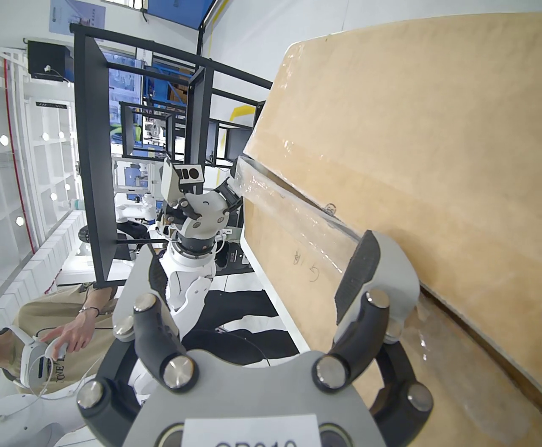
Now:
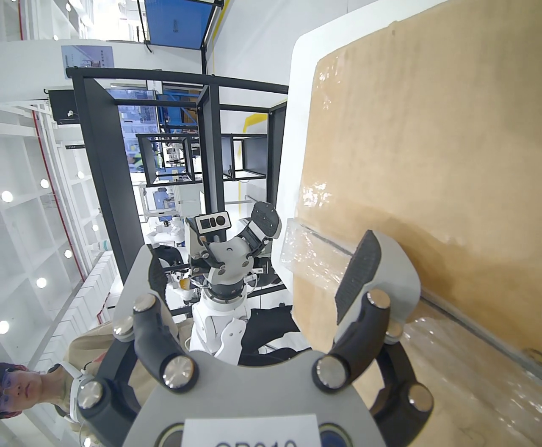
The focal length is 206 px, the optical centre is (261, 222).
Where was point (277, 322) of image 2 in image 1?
[239, 304]
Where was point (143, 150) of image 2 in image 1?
[124, 120]
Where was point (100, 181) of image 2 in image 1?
[83, 139]
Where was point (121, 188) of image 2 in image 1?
[101, 151]
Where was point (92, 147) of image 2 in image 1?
[81, 104]
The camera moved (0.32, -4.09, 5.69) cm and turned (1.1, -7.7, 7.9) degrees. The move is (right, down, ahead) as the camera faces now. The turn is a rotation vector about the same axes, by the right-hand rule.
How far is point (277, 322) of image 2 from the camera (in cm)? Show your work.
Same point in image 1: (239, 304)
Lens distortion: small
Without the rotation = (239, 304) rotated by (-1.1, 7.7, -7.9) degrees = (278, 309)
Parallax in y = 309 - 322 = -13 px
Pixels from centre = 309 - 222 = 87 px
Depth = (focal length * move down - pixels from centre * move ahead) / parallax = (206 * (-4.09) - 87 * 5.69) / (-13) = (-842.54 - 495.03) / (-13) = -1337.57 / (-13) = 102.9 cm
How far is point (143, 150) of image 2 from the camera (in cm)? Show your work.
Same point in image 1: (124, 120)
Lens distortion: small
Without the rotation = (124, 120) rotated by (-1.1, 7.7, -7.9) degrees = (151, 149)
Parallax in x = 151 - 143 = 8 px, too small to triangulate
Depth ~ 125.1 cm
